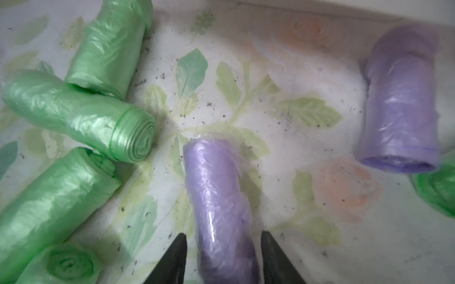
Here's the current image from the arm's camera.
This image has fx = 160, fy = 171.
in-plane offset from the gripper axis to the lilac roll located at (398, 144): right 10.8 cm, up 4.6 cm
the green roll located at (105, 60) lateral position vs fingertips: left 9.2 cm
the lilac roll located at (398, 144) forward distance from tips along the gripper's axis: 2.7 cm
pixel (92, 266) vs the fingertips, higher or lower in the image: lower
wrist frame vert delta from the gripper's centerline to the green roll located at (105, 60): up 9.0 cm
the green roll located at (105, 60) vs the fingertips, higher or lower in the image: higher
